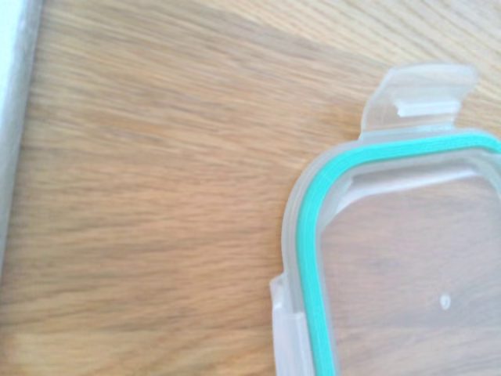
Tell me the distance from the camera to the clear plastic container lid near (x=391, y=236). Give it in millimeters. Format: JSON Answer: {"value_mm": 183}
